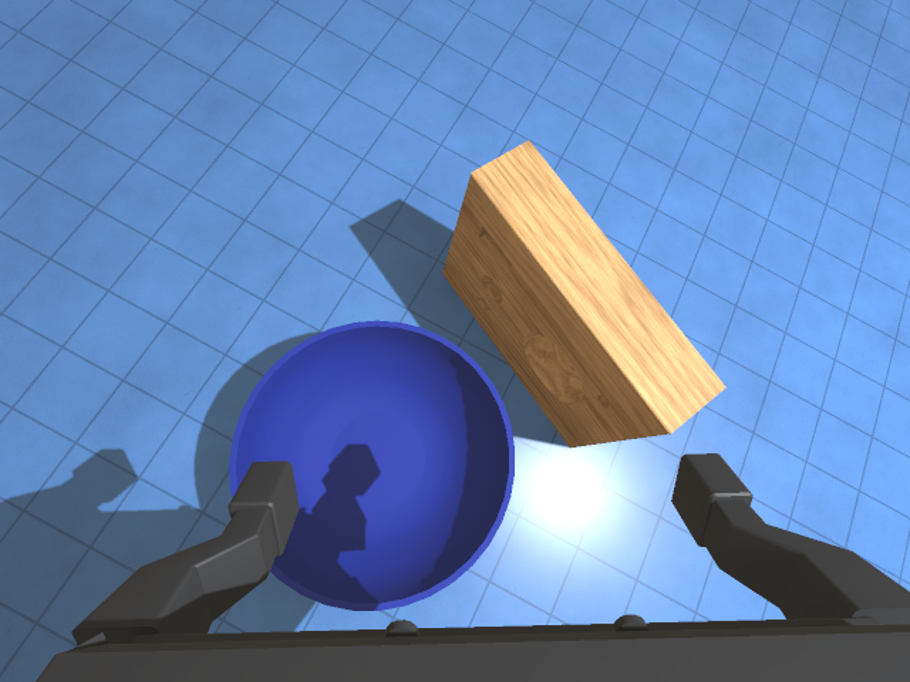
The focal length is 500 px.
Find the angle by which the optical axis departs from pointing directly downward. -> Around 17 deg
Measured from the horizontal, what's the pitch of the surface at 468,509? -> Around 57 deg
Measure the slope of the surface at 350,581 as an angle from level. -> Around 67 deg
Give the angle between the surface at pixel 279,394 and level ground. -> Around 68 deg
